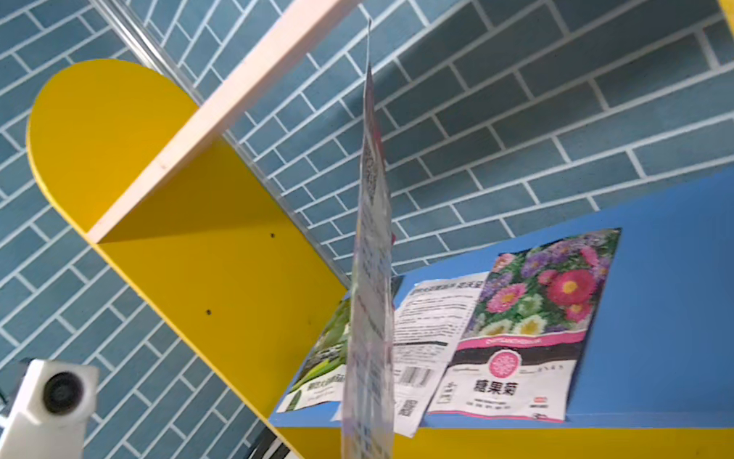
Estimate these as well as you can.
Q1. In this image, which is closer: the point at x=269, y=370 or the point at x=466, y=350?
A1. point at x=466, y=350

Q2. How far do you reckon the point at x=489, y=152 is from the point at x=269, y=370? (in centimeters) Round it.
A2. 36

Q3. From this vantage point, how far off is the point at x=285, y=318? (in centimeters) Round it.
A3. 60

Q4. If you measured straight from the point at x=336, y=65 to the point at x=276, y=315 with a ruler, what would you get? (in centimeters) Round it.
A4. 32

